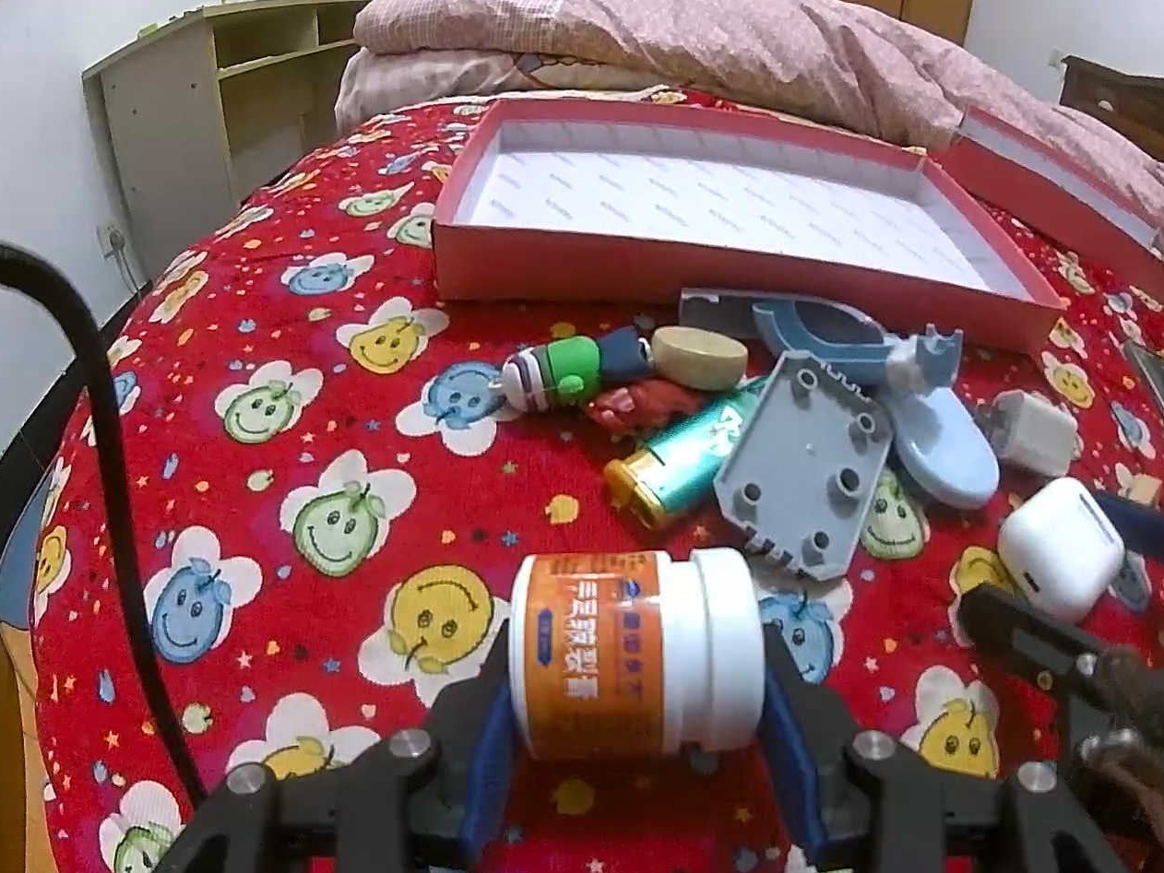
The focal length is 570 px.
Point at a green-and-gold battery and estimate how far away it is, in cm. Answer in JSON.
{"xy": [666, 478], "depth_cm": 14.9}
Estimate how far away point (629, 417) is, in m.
0.158
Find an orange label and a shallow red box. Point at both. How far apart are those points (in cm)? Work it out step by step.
Orange label: pixel (594, 632), depth: about 9.1 cm
Shallow red box: pixel (564, 199), depth: about 25.0 cm
Difference across the image: about 16.9 cm
Depth difference = 25.0 - 9.1 = 15.9 cm
Straight-line distance = sqrt(difference across the image^2 + depth difference^2) = sqrt(16.9^2 + 15.9^2) = 23.2 cm
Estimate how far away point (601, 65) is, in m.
0.604
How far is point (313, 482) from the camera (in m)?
0.148
